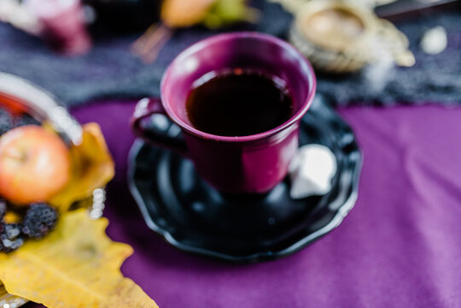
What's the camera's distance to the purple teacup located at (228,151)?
0.337 meters
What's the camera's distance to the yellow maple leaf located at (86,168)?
0.399 meters
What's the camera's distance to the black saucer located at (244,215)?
0.380 meters
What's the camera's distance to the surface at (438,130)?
0.421 meters
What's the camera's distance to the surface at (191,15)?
0.504 meters
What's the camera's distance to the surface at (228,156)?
0.343 meters
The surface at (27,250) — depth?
0.361 meters
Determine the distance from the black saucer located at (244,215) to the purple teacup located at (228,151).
0.059 meters
